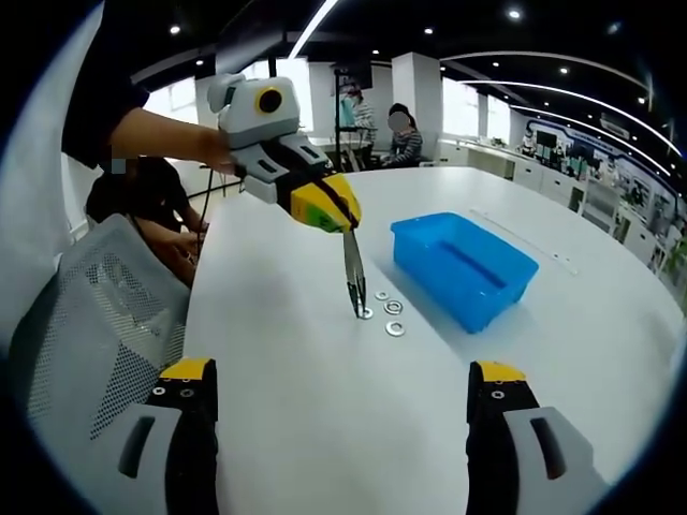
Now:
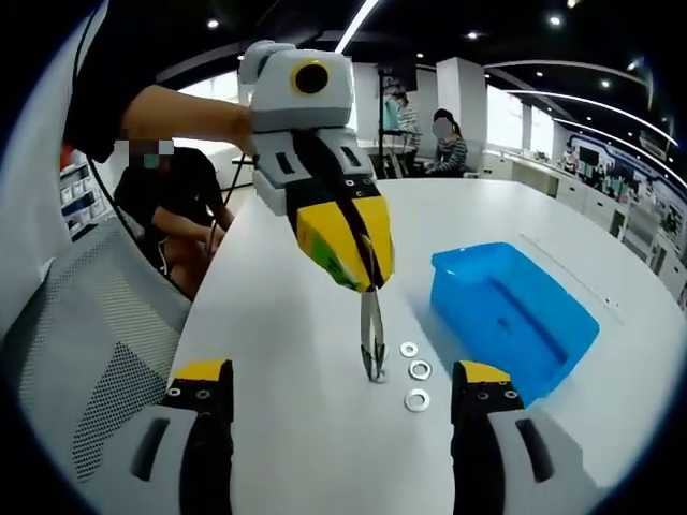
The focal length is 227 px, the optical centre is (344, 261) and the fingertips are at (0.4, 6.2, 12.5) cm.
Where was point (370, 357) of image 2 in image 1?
[356, 291]
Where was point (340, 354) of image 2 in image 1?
[325, 307]
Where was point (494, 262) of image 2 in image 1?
[445, 229]
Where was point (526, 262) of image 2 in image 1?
[471, 225]
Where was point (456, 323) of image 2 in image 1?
[417, 275]
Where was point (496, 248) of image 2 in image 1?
[445, 217]
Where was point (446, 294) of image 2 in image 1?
[406, 254]
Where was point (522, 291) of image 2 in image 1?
[471, 250]
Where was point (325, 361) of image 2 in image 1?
[312, 315]
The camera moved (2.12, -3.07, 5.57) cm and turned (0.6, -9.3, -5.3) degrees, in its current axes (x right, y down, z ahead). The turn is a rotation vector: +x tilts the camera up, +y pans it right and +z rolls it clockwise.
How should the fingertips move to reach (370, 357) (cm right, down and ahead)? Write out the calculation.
In image 1: (356, 291)
Lens distortion: too large to triangulate
Depth ≈ 13.6 cm
Right of the camera ≈ 1.6 cm
Down from the camera ≈ 6.2 cm
From the fingertips = (right, down, depth) - fingertips = (1.6, 6.2, 13.6) - (0.4, 6.2, 12.5) = (1.2, 0.0, 1.1) cm
Between the fingers? maybe
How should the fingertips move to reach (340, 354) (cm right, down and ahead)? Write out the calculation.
In image 1: (325, 307)
Lens distortion: too large to triangulate
Depth ≈ 18.3 cm
Right of the camera ≈ -0.4 cm
Down from the camera ≈ 8.0 cm
From the fingertips = (right, down, depth) - fingertips = (-0.4, 8.0, 18.3) - (0.4, 6.2, 12.5) = (-0.8, 1.8, 5.8) cm
Between the fingers? no
